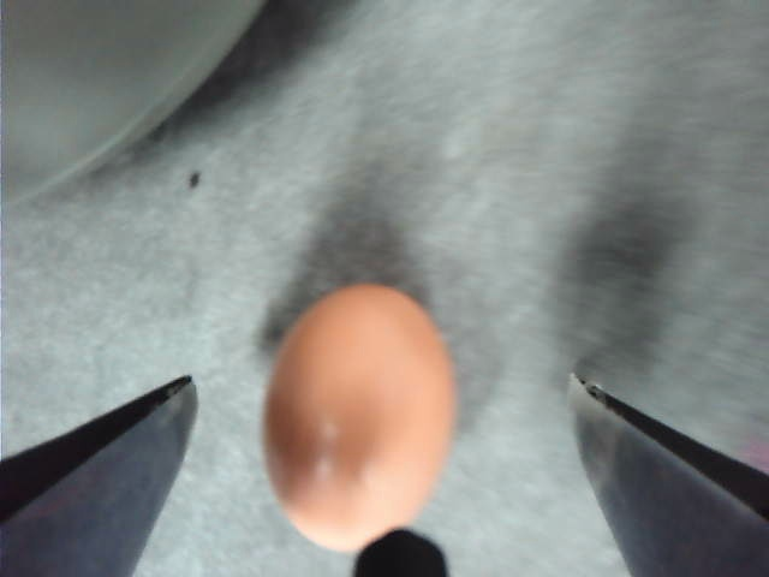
[INFO] the brown egg est. width: 4.2 centimetres
[INFO] distance from camera to the brown egg: 11.1 centimetres
